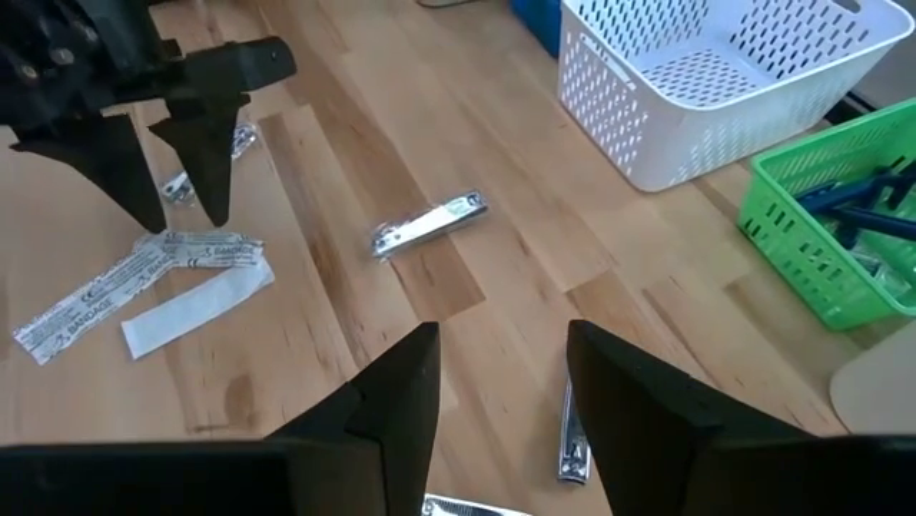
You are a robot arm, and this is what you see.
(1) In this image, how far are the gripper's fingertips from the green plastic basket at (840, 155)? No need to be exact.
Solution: 322mm
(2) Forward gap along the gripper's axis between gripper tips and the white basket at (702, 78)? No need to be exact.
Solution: 326mm
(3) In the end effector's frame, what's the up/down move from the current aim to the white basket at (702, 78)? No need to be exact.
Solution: Up 61mm
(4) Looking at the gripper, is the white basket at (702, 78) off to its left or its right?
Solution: Right
